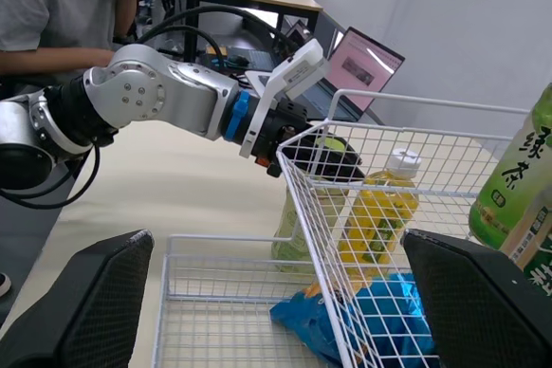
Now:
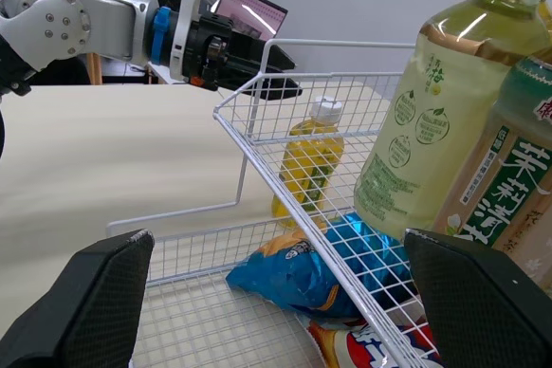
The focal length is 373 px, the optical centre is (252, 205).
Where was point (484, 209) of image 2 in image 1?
hidden
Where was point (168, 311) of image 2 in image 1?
[208, 328]
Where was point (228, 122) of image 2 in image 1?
[288, 162]
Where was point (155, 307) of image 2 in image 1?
[197, 321]
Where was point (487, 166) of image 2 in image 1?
[522, 250]
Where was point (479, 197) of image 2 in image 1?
hidden
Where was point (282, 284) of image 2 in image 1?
[312, 328]
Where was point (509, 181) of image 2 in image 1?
[543, 272]
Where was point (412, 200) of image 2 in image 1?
hidden
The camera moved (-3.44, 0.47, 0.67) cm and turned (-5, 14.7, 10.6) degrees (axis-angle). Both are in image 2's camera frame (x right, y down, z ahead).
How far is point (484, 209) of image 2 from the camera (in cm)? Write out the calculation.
In image 1: hidden, so can't triangulate
Depth ≈ 15.8 cm
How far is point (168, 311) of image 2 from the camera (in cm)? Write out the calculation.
In image 1: (208, 328)
Lens distortion: small
With the camera's turn undone = (208, 328) rotated by (5, -14.7, -10.6) degrees = (131, 314)
Parallax in x = 131 − 168 = -37 px
Pixels from centre = 131 − 252 = -121 px
Depth = (focal length × move right − pixels from centre × move ahead) ÷ parallax = (373 × (-3.44) − (-121) × 0.67) ÷ (-37) = (-1283.12 − (-81.07)) ÷ (-37) = -1202.05 ÷ (-37) = 32.5 cm
